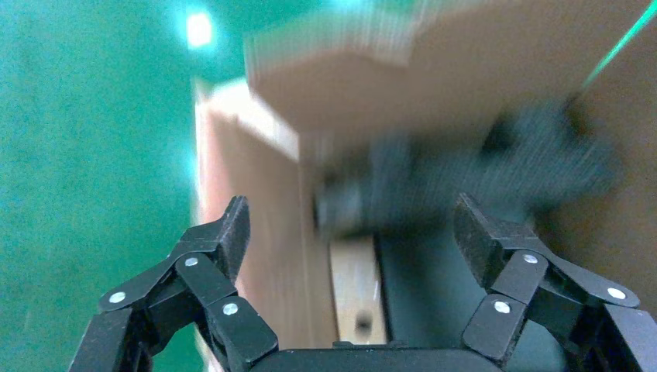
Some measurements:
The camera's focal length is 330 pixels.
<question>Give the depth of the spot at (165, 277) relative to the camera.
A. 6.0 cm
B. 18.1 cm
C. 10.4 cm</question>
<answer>C</answer>
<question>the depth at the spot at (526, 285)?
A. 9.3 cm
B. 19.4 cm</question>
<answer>A</answer>
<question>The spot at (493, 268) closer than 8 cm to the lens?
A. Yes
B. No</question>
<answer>B</answer>
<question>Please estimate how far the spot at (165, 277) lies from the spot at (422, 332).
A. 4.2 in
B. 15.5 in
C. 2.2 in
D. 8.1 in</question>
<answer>D</answer>
